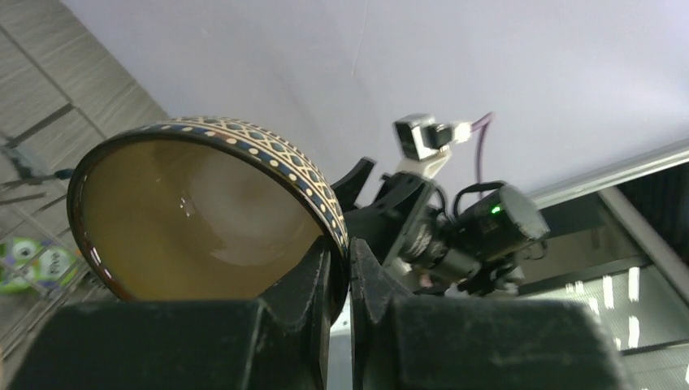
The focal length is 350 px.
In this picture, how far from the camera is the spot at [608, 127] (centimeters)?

Maybe 66.5 cm.

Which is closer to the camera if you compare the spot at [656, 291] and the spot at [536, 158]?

The spot at [536, 158] is in front.

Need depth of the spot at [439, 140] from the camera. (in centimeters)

Somewhere near 32.4 cm.

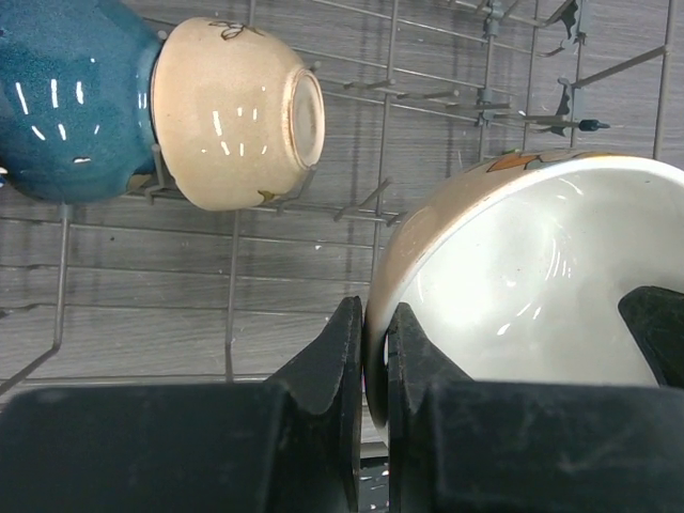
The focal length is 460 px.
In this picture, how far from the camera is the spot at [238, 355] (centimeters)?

Maybe 38.3 cm.

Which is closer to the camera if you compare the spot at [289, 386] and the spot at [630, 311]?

The spot at [289, 386] is in front.

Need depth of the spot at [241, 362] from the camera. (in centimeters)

Somewhere near 38.3 cm.

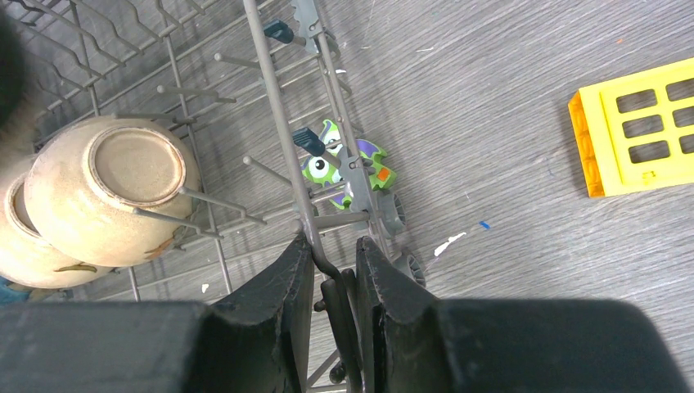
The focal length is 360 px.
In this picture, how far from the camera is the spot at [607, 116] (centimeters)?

Maybe 19.3 cm.

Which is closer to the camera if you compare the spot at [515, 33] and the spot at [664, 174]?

The spot at [664, 174] is in front.

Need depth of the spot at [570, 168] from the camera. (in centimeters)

Somewhere near 22.9 cm.

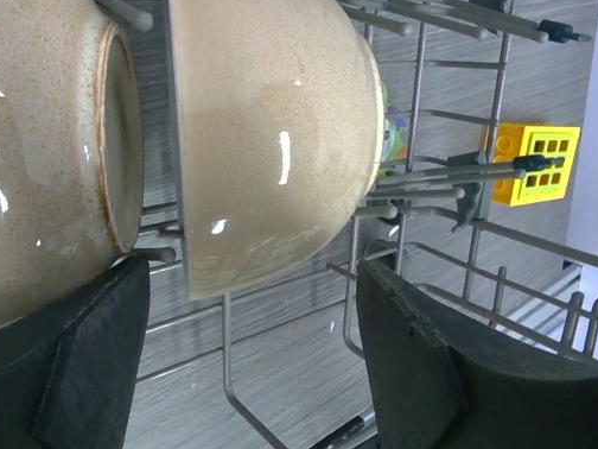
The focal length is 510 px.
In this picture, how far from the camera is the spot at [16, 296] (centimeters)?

Maybe 10.3 cm.

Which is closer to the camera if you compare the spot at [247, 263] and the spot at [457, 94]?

The spot at [247, 263] is in front.

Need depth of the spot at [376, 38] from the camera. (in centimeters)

Somewhere near 32.0 cm.

